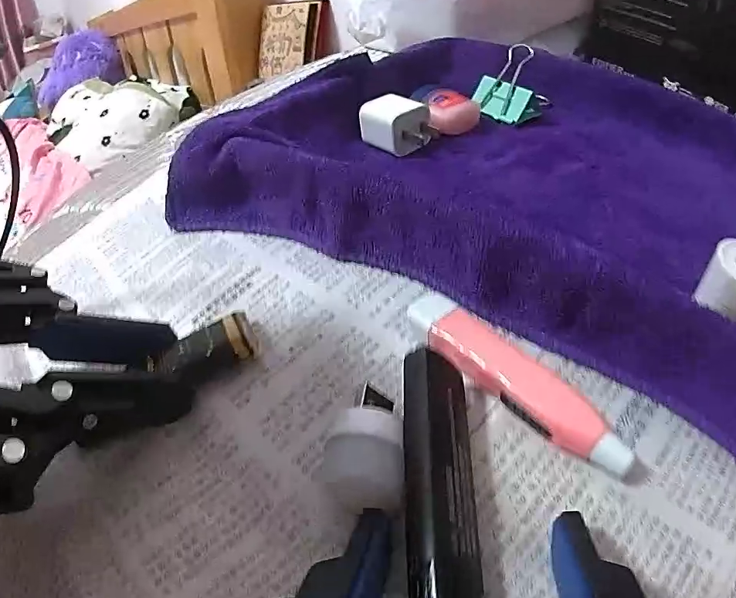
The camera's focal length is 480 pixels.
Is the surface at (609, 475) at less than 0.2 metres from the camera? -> Yes
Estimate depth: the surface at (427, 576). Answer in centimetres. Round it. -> The surface at (427, 576) sits about 9 centimetres away.
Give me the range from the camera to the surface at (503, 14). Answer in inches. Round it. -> Around 13 inches.
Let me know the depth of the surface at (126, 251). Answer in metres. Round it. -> Roughly 0.24 metres from the viewpoint.
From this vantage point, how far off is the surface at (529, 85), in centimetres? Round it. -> Roughly 30 centimetres from the viewpoint.
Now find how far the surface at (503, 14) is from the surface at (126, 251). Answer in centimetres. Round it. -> Around 32 centimetres.
